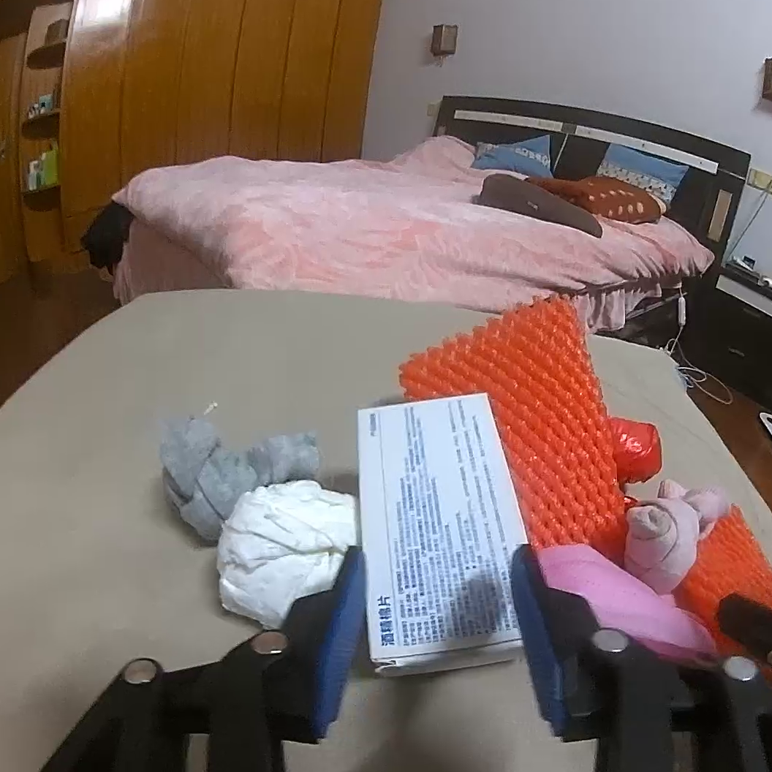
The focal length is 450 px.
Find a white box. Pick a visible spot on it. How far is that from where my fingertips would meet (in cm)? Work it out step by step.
Where the fingertips would meet: pixel (436, 557), depth: about 13.1 cm
White box: pixel (444, 531), depth: about 14.2 cm
Ahead = object depth - fingertip depth = 14.2 - 13.1 = 1.1 cm
Right of the fingertips: about 0.2 cm
Down from the fingertips: about -0.6 cm
Total distance = sqrt(ahead^2 + right^2 + down^2) = sqrt(1.1^2 + 0.2^2 + (-0.6)^2) = 1.3 cm
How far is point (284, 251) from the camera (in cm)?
51.2
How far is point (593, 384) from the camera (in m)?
0.210
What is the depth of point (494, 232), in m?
0.743
